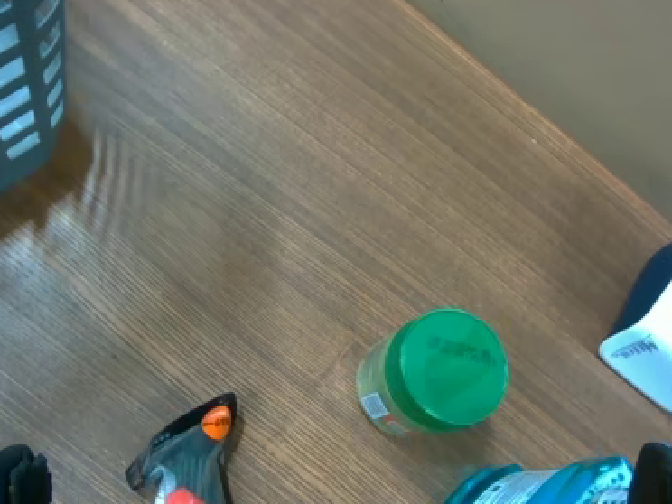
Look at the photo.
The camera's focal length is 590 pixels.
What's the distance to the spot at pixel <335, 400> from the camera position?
383 mm
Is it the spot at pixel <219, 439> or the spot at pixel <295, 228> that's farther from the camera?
The spot at pixel <295, 228>
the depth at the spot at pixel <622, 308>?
473 mm
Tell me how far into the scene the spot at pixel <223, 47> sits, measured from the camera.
465 mm
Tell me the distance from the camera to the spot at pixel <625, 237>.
504 mm
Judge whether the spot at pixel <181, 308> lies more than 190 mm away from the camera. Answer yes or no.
Yes
